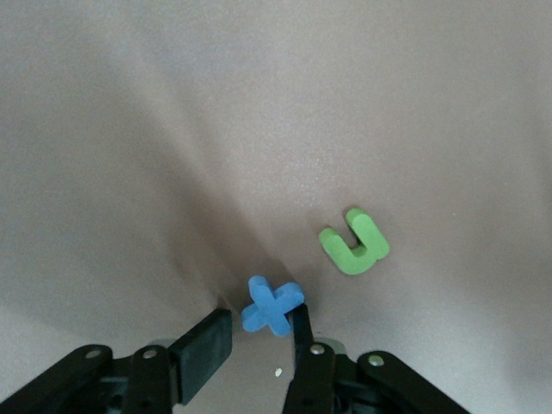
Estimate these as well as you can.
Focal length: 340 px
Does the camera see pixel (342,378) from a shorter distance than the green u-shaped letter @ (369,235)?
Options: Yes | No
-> Yes
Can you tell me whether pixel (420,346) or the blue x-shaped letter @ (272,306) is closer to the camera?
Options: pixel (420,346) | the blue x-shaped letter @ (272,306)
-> the blue x-shaped letter @ (272,306)
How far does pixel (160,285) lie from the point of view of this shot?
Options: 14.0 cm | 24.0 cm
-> 14.0 cm
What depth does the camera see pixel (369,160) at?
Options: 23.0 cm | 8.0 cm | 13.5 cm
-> 13.5 cm
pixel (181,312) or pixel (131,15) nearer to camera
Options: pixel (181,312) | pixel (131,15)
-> pixel (131,15)
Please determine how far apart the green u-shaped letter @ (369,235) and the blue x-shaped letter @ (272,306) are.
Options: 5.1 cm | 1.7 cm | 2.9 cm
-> 5.1 cm
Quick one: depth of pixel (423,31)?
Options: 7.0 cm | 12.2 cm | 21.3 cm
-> 12.2 cm
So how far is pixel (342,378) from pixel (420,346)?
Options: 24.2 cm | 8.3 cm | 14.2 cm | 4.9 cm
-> 8.3 cm
